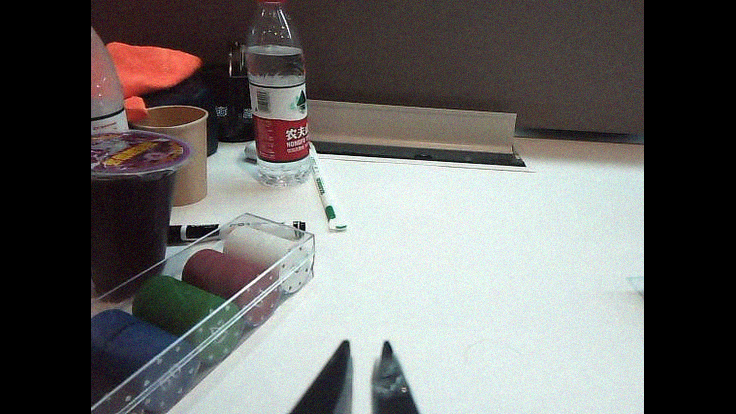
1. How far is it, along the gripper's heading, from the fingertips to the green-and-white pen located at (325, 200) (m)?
0.365 metres
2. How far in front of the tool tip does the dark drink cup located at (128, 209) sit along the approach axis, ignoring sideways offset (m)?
0.193 metres
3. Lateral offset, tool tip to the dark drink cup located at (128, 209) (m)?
left: 0.186 metres
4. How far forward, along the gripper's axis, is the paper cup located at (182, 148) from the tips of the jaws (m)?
0.243 metres
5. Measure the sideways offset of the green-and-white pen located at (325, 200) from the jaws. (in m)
left: 0.089 metres
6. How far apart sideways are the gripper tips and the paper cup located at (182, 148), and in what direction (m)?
left: 0.165 metres
